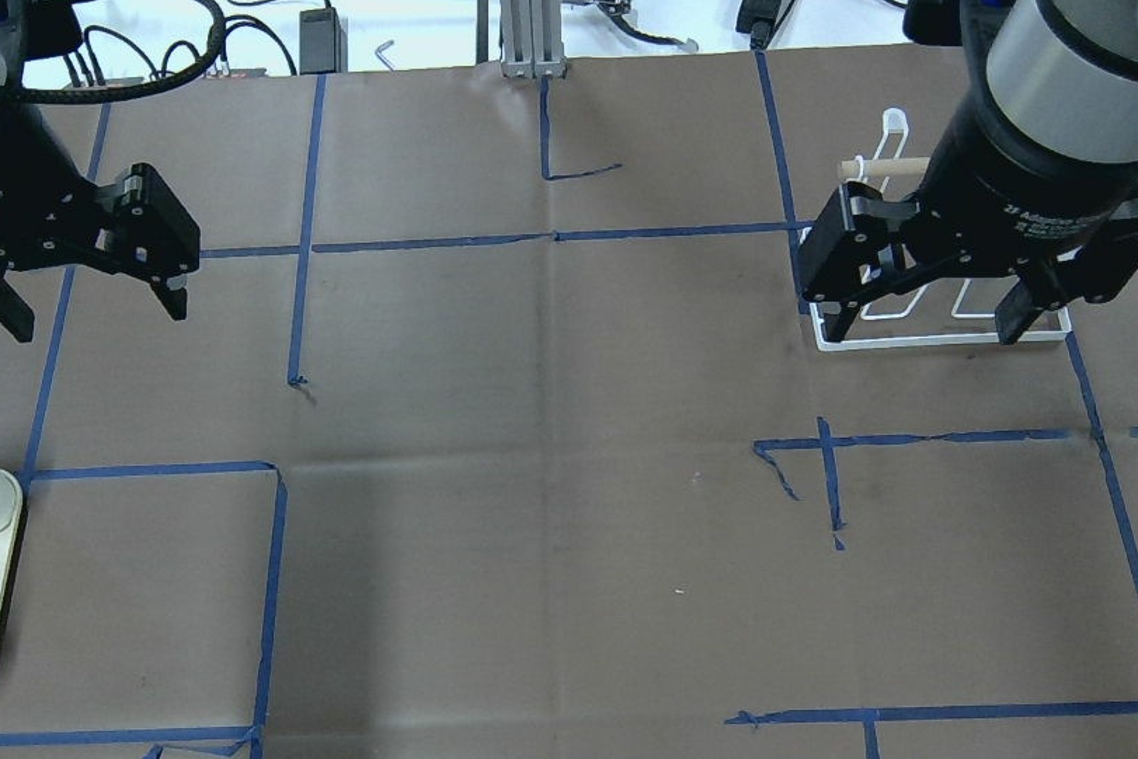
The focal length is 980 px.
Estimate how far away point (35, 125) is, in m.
0.448
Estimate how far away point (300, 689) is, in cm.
80.7
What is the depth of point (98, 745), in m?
0.799
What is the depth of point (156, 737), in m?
0.798
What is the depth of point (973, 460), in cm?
86.1
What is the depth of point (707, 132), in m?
1.029
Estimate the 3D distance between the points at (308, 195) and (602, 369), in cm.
37.4
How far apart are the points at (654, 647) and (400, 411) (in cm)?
31.8
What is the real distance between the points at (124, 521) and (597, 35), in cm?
79.9
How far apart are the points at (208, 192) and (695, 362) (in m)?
0.544
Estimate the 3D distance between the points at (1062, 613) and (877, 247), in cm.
48.2
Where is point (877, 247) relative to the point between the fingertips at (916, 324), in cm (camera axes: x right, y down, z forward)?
-4.1, -2.9, -5.6
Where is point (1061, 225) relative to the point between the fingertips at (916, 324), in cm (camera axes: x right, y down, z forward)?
0.0, -1.8, -14.2
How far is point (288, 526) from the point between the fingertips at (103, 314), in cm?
32.2
